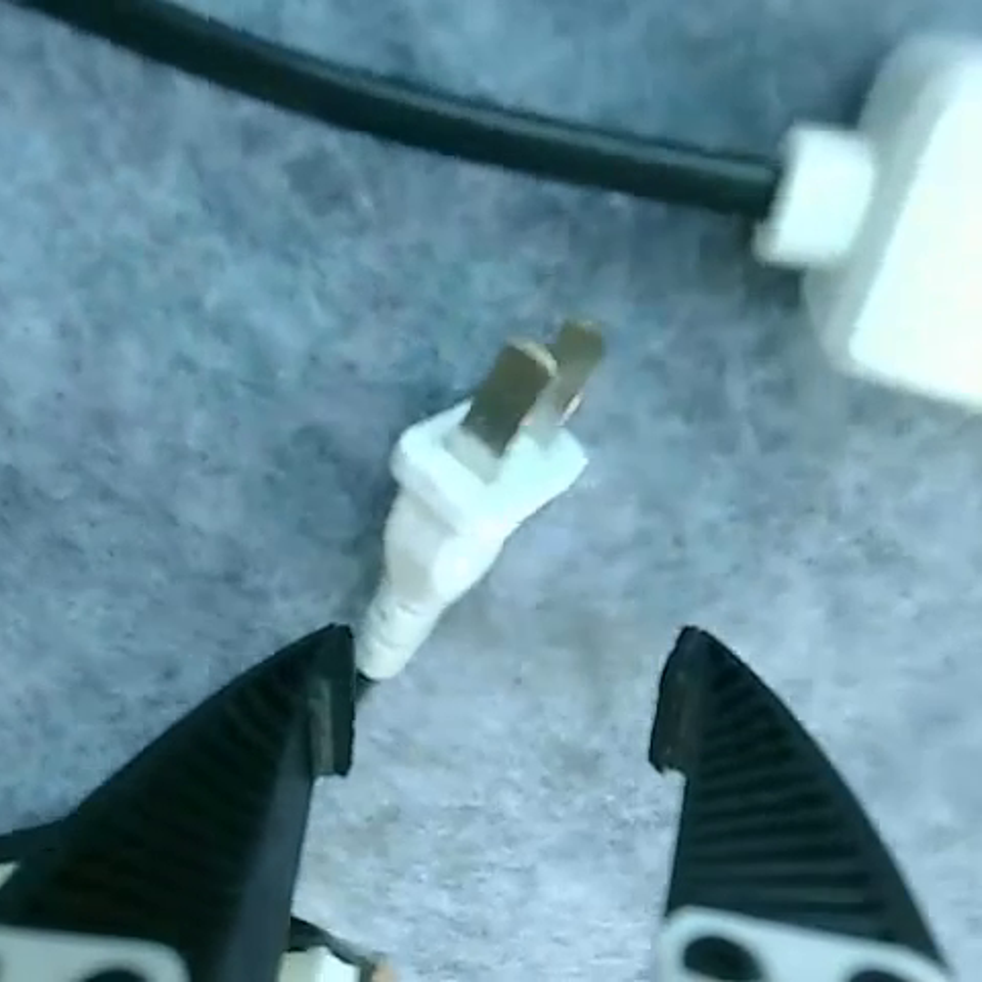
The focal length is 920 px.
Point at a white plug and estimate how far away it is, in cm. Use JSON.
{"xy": [477, 494], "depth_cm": 10.0}
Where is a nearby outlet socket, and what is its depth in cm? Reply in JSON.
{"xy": [960, 224], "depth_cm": 7.6}
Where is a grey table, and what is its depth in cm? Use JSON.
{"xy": [119, 471], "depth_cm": 11.9}
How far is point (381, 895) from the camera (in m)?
0.162
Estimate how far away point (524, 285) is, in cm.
10.1
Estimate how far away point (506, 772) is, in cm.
14.2
